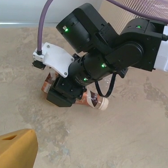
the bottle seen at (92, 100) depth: 420 mm
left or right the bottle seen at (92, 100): left
